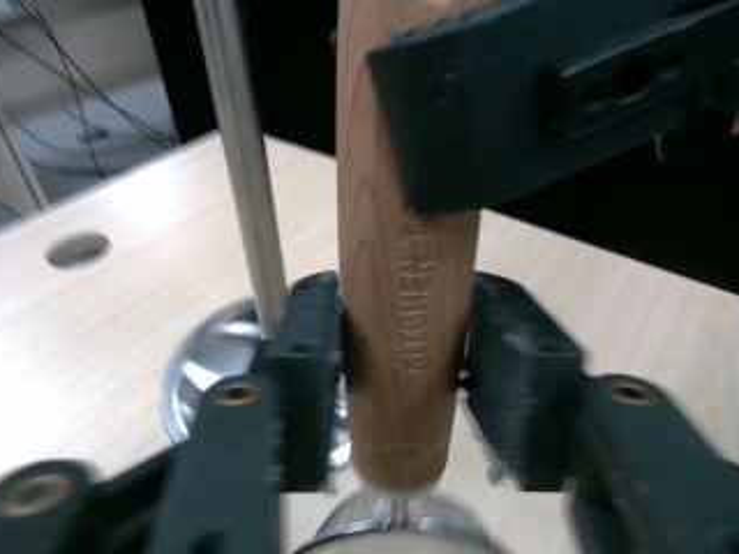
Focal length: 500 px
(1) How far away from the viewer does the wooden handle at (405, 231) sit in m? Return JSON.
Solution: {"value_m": 0.074}
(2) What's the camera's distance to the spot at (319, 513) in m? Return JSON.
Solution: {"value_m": 0.247}
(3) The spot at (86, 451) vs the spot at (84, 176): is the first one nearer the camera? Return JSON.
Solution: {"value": true}
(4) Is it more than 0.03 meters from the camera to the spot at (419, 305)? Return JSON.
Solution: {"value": true}
